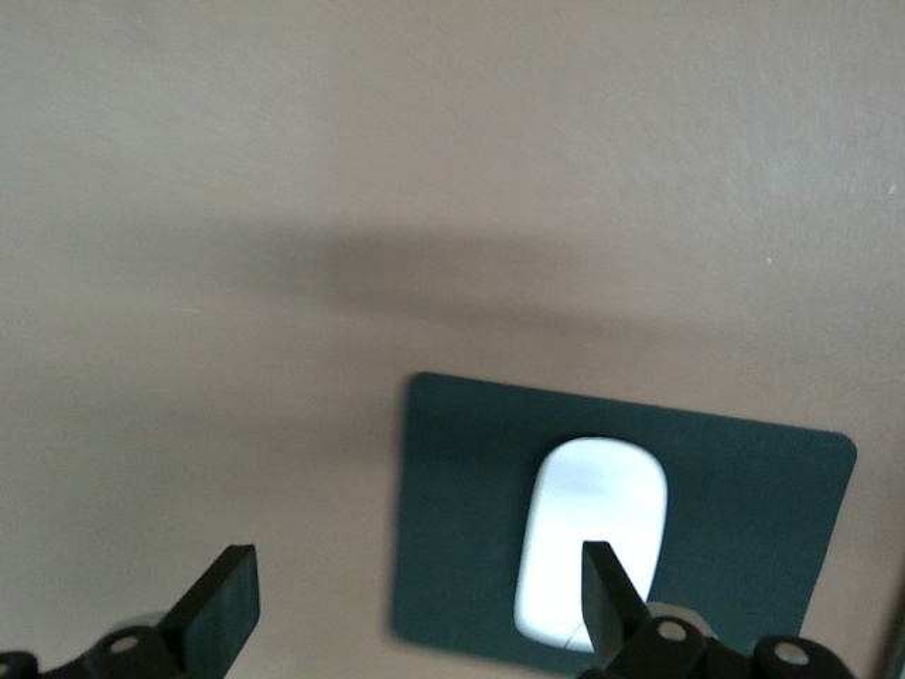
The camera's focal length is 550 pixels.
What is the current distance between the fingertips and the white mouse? roughly 120 mm
